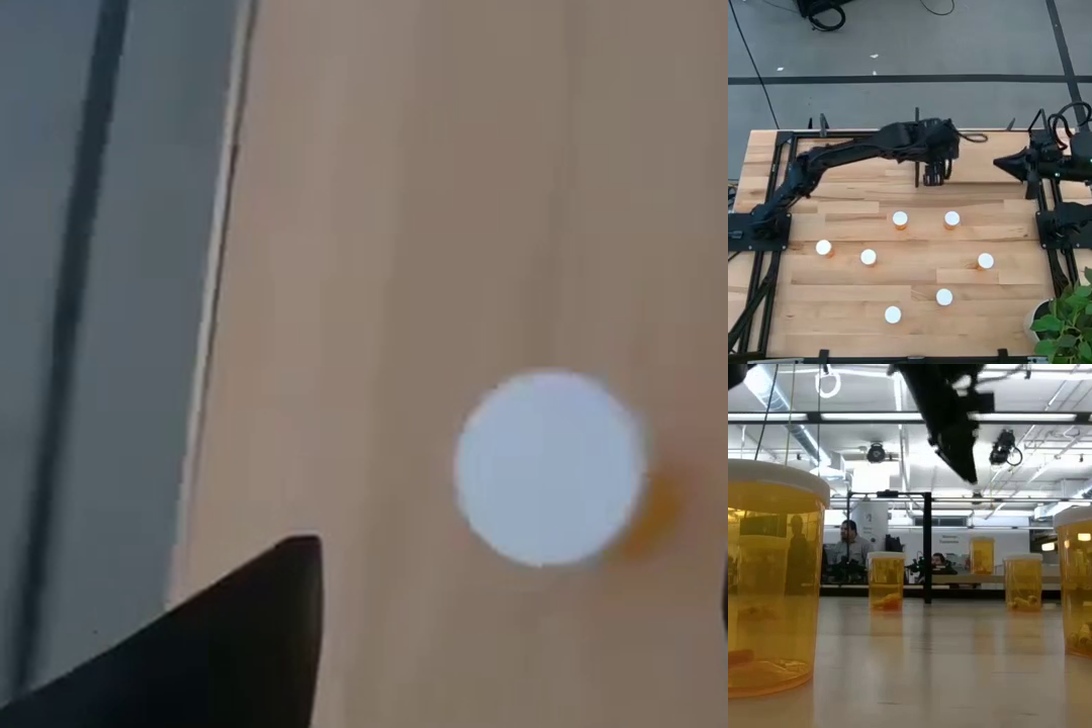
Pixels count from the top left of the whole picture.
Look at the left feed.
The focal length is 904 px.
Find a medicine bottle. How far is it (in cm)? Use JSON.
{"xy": [549, 468], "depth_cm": 20.7}
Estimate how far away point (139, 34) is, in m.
1.652
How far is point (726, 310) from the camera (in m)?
0.263
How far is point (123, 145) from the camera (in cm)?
161.8
